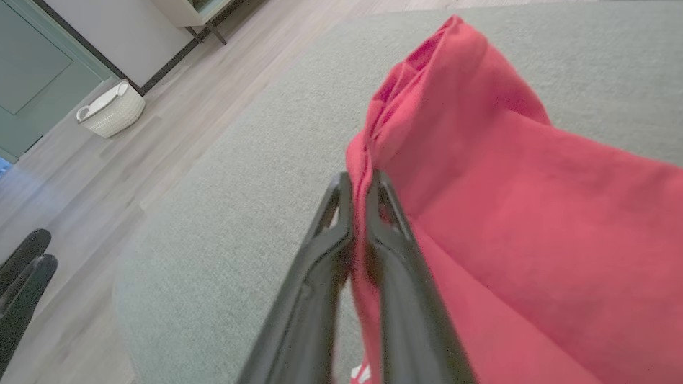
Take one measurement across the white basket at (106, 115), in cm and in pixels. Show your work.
True size ≈ 30.8 cm
Opposite edges: (87, 128), (139, 94)
Size in the image = √((139 - 87)² + (128 - 94)²) = 62 px
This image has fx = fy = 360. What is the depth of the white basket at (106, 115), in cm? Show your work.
Depth = focal length × true size / size in the image = 360 × 30.8 / 62 = 178.8 cm
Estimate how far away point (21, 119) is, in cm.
213.4
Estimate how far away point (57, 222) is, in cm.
152.0
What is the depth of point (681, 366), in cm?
11.7
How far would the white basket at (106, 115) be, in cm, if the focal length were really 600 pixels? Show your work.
Depth = focal length × true size / size in the image = 600 × 30.8 / 62 = 298.1 cm
